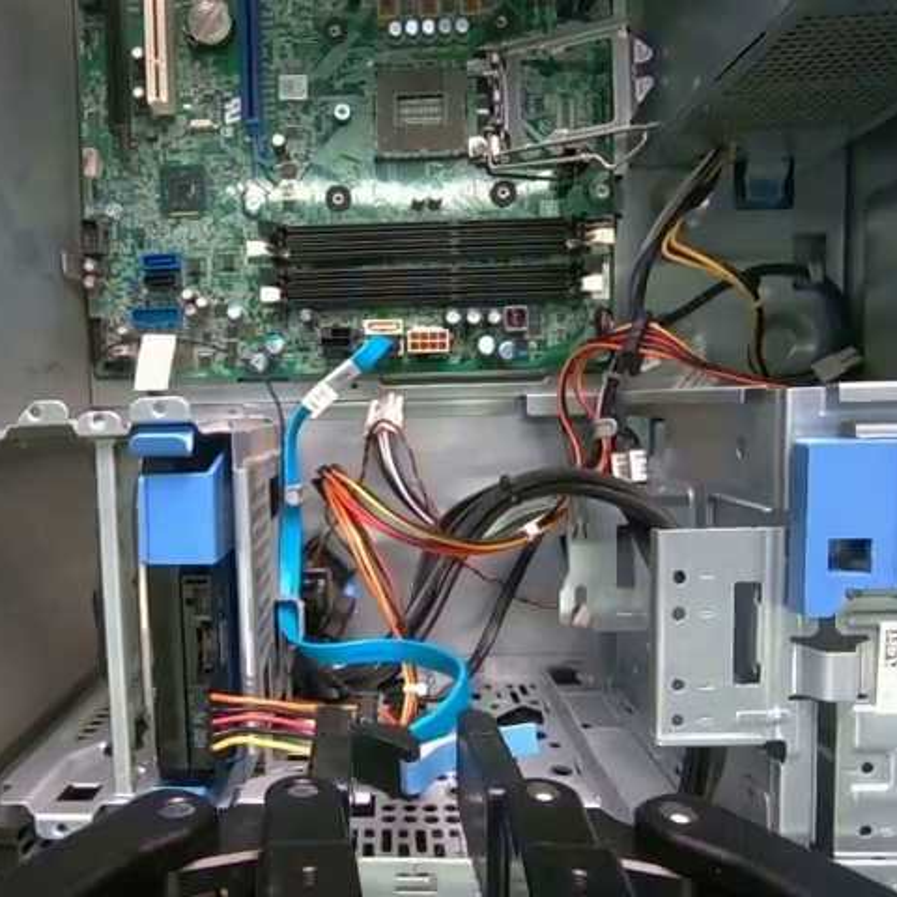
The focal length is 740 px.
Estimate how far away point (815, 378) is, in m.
0.330
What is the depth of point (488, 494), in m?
0.309
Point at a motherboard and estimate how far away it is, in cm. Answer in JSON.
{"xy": [296, 197], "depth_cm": 34.0}
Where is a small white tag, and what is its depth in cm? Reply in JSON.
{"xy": [157, 346], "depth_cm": 29.3}
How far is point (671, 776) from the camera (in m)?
0.267
